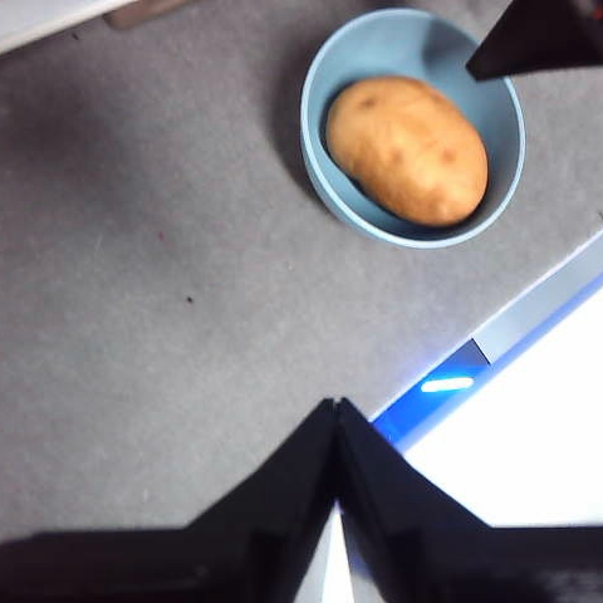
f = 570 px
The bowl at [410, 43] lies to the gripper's right.
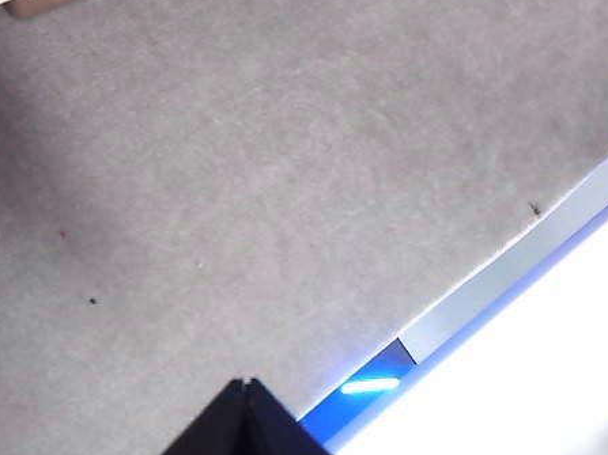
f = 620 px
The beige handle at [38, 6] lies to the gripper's left.
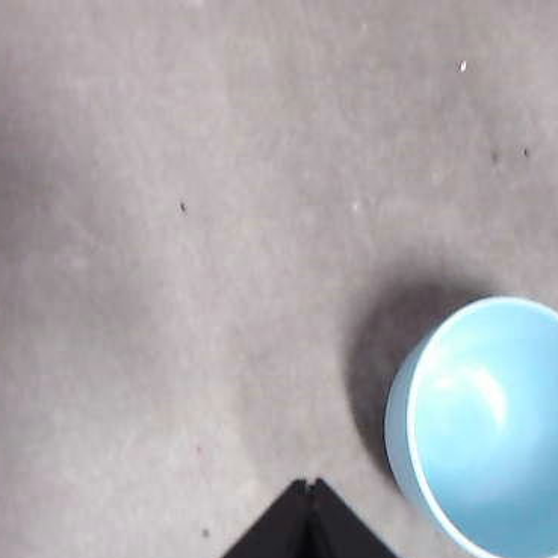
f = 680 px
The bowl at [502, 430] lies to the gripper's right.
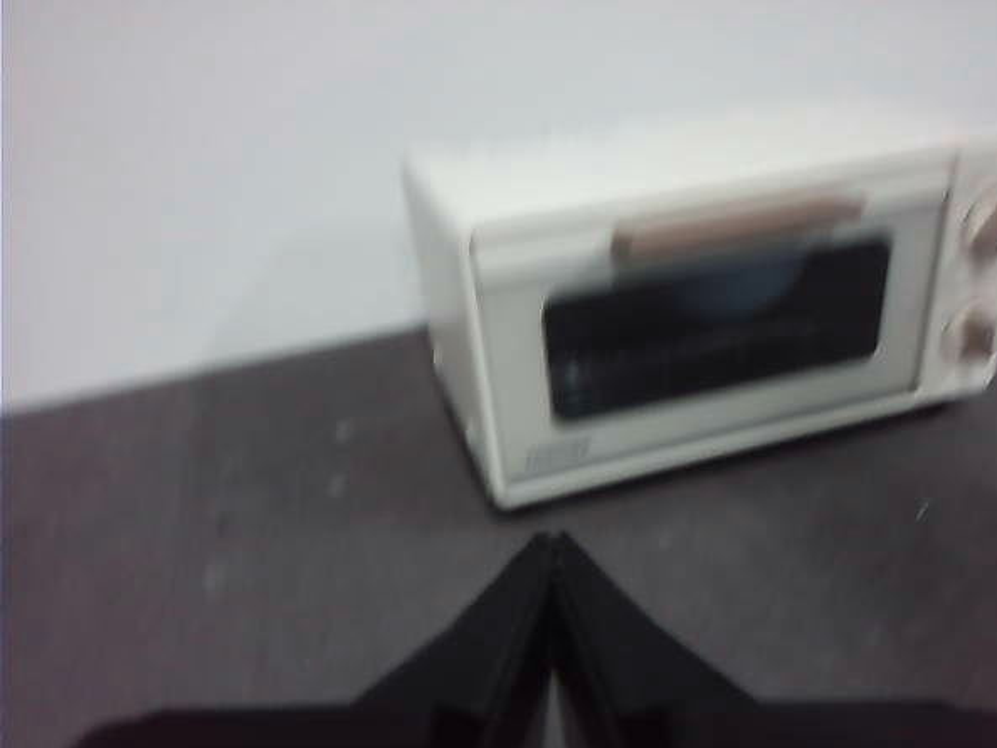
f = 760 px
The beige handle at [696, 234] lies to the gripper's right.
